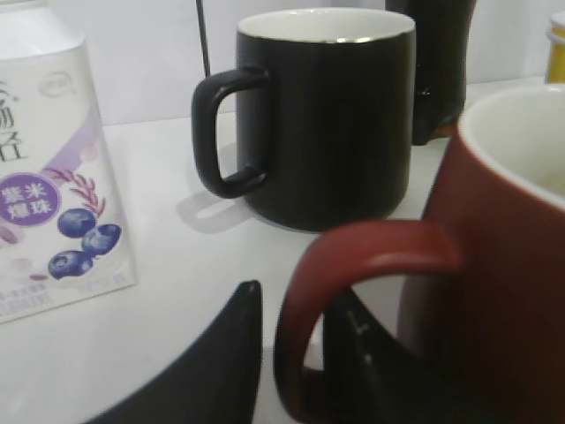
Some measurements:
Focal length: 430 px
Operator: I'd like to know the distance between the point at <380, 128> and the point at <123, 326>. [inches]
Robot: I get 5.1 in.
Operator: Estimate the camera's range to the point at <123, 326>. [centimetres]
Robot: Roughly 15.8 cm from the viewpoint.
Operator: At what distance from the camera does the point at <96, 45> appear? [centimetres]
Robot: It's about 30.6 cm away.
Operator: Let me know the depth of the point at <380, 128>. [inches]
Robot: I'd estimate 7.4 in.
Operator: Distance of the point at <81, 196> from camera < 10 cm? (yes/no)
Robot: no
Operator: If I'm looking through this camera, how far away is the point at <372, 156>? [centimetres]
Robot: I'd say 19.2 cm.
